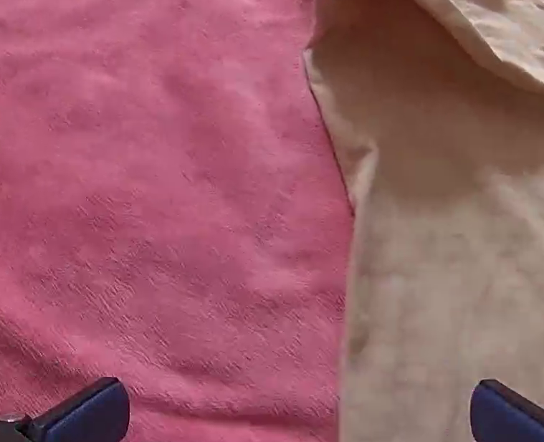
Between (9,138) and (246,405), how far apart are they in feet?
0.50

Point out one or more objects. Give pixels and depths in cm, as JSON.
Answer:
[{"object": "pink towel", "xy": [14, 137], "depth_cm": 21.5}]

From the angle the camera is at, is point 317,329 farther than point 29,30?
No

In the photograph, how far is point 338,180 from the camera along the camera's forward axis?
0.23m

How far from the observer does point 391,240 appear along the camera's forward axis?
0.700 ft

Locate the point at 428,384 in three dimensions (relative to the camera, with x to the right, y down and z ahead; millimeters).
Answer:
(58, 61, 188)

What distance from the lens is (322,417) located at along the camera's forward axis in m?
0.18

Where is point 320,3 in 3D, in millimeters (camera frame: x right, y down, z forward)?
(24, -114, 265)

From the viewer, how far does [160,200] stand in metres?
0.21

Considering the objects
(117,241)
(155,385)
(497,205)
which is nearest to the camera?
(155,385)

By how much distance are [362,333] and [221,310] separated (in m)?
0.05

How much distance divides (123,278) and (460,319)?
13.2 cm

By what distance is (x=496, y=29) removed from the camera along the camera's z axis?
0.29 meters

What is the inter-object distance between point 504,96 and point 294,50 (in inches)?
4.58

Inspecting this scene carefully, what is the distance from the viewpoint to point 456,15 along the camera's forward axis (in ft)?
0.83

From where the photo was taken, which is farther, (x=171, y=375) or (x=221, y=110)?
(x=221, y=110)

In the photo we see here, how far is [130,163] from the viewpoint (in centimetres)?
21.6

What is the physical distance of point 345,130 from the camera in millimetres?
237
